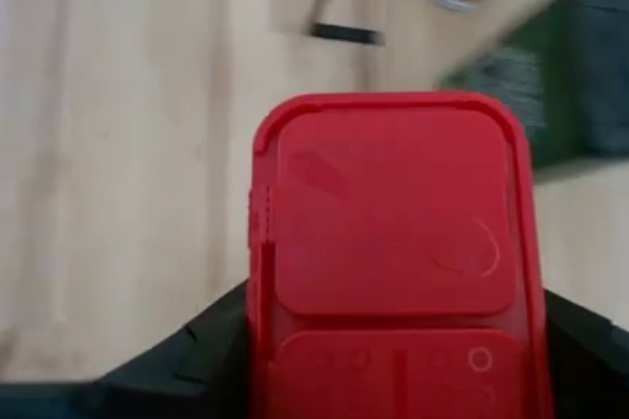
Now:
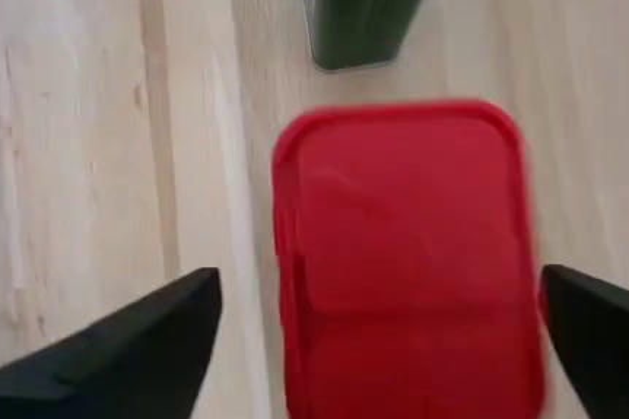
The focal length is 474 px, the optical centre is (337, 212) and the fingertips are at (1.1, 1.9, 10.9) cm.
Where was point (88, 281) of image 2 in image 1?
[129, 316]
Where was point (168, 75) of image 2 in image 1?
[229, 133]
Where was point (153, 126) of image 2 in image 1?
[211, 176]
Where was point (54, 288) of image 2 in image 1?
[94, 324]
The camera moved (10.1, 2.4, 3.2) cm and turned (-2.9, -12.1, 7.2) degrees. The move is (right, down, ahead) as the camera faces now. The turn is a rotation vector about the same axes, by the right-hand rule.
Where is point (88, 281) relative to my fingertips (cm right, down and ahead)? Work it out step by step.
In image 1: (129, 316)
Lens distortion: small
Without the rotation = (129, 316) rotated by (2.9, 12.1, -7.2) degrees = (253, 303)
Disparity in x = 253 - 88 = 165 px
Pixels from centre = 253 - 337 = -84 px
Depth = (focal length × move right - pixels from centre × move ahead) / disparity = (474 × 10.1 - (-84) × 3.2) / 165 = (4787.4 - (-268.8)) / 165 = 5056.2 / 165 = 30.6 cm
Right of the camera ≈ -16.2 cm
Down from the camera ≈ 4.5 cm
From the fingertips = (right, down, depth) - fingertips = (-16.2, 4.5, 30.6) - (1.1, 1.9, 10.9) = (-17.3, 2.6, 19.7) cm
Is that point where the fingertips would close? no
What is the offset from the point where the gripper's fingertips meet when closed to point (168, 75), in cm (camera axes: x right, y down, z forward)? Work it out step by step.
In image 1: (229, 133)
Lens distortion: small
Without the rotation = (229, 133) rotated by (2.9, 12.1, -7.2) degrees = (320, 118)
Disparity in x = 320 - 168 = 152 px
Pixels from centre = 320 - 337 = -17 px
Depth = (focal length × move right - pixels from centre × move ahead) / disparity = (474 × 10.1 - (-17) × 3.2) / 152 = (4787.4 - (-54.4)) / 152 = 4841.8 / 152 = 31.9 cm
Right of the camera = (x - centre x) × depth / focal length = (168 - 337) × 31.9 / 474 = -11.4 cm
Down from the camera = (y - centre y) × depth / focal length = (75 - 212) × 31.9 / 474 = -9.2 cm
From the fingertips = (right, down, depth) - fingertips = (-11.4, -9.2, 31.9) - (1.1, 1.9, 10.9) = (-12.5, -11.1, 21.0) cm
Is that point where the fingertips would close? no
